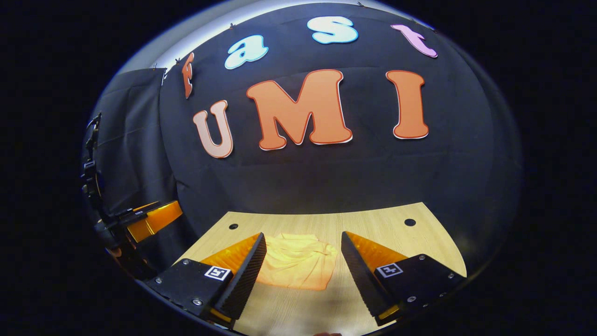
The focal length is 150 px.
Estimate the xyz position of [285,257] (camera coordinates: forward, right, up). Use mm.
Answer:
(446, -49, -343)

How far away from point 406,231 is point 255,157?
2.360 ft

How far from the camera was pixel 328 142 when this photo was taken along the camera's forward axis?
1.716ft

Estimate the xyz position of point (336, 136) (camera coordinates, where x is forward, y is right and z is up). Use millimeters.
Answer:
(502, 133, 143)

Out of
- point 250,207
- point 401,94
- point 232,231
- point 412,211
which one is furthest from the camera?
point 250,207

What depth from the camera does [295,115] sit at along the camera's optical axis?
0.50 metres

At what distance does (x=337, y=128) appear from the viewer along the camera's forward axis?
488mm

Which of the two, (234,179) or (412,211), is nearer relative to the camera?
(412,211)

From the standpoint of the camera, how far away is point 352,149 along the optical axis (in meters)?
0.51

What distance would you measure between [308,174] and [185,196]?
2.470 ft

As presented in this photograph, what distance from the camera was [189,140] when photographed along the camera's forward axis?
2.094ft

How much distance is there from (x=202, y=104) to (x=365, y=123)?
732mm

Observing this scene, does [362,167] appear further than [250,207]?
No

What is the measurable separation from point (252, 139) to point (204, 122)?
29.4 centimetres

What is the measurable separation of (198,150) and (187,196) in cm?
33.0

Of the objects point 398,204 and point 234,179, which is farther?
point 234,179

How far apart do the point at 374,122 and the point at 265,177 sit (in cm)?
51.9

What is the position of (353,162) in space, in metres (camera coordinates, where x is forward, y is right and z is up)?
(0.539, 0.204, 0.042)

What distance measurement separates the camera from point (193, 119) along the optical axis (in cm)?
59.3

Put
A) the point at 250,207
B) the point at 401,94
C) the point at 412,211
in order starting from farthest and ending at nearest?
the point at 250,207 > the point at 412,211 > the point at 401,94

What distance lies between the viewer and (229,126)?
0.58m

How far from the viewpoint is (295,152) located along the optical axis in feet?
1.89

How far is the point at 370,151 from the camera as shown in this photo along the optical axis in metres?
0.50
